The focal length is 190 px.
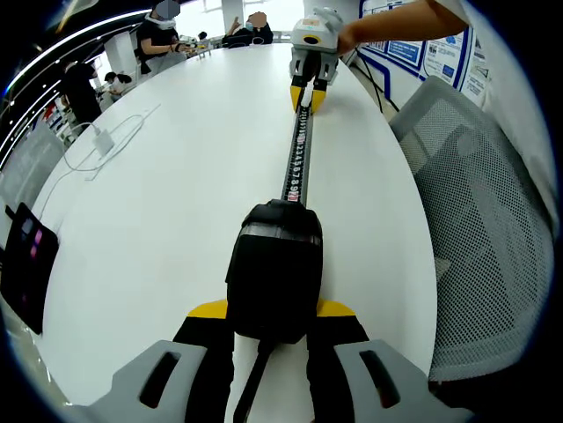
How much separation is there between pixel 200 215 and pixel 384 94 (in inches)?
127.18

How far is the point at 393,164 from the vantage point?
0.232 metres

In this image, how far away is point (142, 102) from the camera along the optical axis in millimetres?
460

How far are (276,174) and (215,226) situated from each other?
9.4cm

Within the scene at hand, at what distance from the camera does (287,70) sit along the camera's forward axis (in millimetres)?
492

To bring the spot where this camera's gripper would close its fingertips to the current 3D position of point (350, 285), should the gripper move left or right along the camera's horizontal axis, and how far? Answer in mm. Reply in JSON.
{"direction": "right", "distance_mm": 64}

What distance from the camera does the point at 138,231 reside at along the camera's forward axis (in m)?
0.182

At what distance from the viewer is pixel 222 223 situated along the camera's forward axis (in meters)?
0.187

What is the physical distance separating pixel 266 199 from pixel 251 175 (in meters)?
0.041

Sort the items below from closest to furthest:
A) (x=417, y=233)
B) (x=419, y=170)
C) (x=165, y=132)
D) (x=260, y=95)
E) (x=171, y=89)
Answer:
(x=417, y=233), (x=419, y=170), (x=165, y=132), (x=260, y=95), (x=171, y=89)

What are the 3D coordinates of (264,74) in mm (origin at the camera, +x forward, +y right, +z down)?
(473, -37, -445)

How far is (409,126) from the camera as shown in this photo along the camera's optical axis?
26.1cm

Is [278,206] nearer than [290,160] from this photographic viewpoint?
Yes

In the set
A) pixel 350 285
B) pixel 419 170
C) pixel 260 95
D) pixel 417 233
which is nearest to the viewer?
pixel 350 285

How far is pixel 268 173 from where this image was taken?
8.74 inches

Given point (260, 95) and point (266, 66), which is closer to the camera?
point (260, 95)

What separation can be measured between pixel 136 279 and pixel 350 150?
0.322 meters

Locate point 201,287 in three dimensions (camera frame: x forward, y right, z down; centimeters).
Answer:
(15.1, -6.9, 6.8)

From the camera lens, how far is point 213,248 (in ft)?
0.563

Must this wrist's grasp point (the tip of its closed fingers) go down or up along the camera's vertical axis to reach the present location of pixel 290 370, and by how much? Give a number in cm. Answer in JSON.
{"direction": "down", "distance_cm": 6.7}

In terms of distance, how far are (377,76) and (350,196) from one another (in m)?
3.461

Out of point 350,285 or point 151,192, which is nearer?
point 350,285

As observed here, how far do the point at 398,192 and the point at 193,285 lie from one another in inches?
10.27

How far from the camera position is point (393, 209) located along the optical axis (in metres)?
0.191

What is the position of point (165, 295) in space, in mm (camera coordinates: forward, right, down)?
(145, -107, 80)

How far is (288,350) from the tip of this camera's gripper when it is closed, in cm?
5.1

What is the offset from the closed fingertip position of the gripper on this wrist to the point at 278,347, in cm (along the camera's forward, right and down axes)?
(0.5, -0.2, 4.9)
